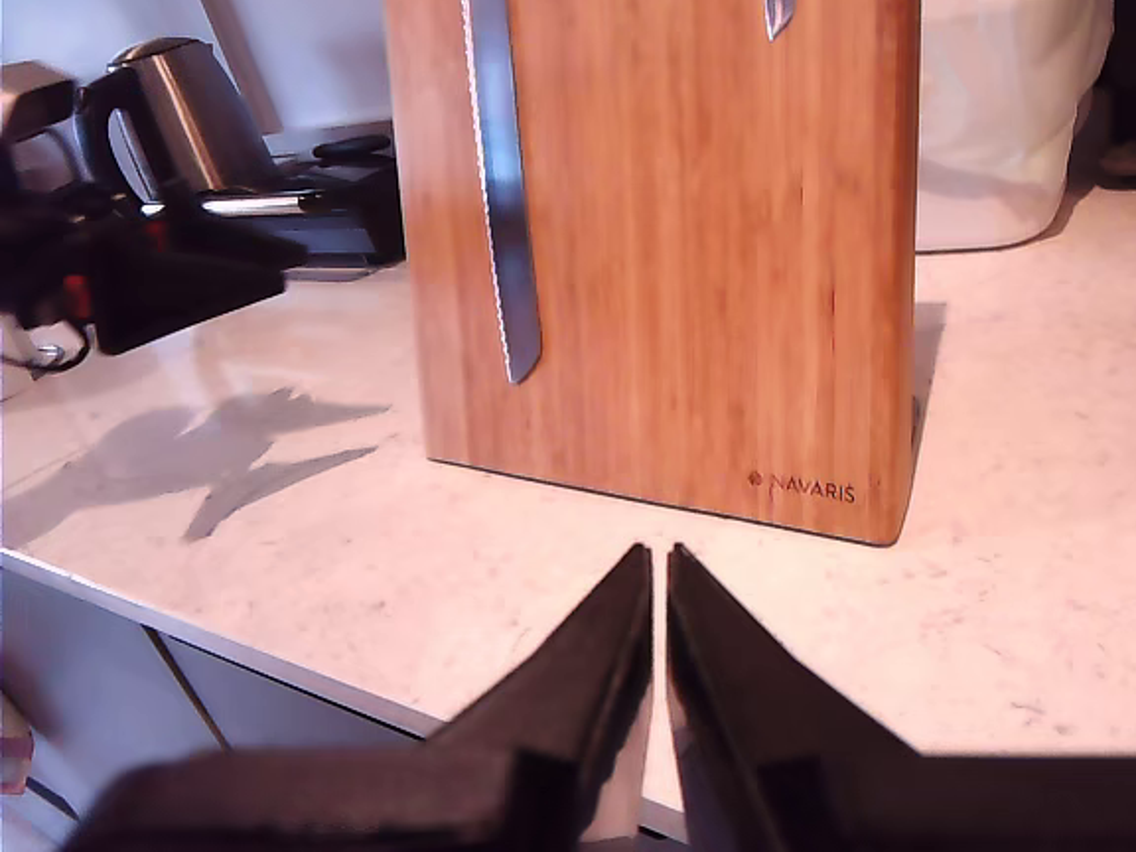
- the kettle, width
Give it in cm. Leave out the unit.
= 19.0
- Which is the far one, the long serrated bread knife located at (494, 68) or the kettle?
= kettle
